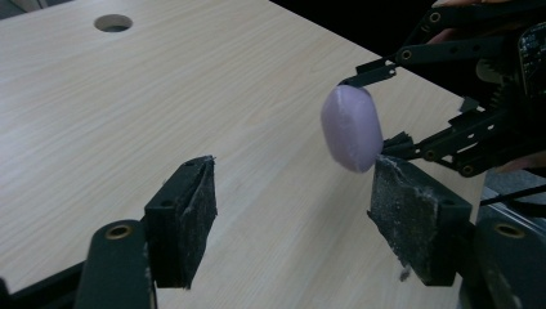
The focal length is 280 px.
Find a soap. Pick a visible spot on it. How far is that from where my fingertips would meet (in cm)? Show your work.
Where the fingertips would meet: at (296, 173), depth ≈ 11.4 cm
Soap: at (352, 129), depth ≈ 15.4 cm
Forward = object depth − fingertip depth = 15.4 − 11.4 = 4.0 cm
Right of the fingertips ≈ 3.4 cm
Down from the fingertips ≈ -2.1 cm
Total distance = √(forward² + right² + down²) = √(4.0² + 3.4² + (-2.1)²) = 5.7 cm
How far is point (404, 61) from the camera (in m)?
0.162
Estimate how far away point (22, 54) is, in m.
0.333
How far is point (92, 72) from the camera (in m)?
0.333
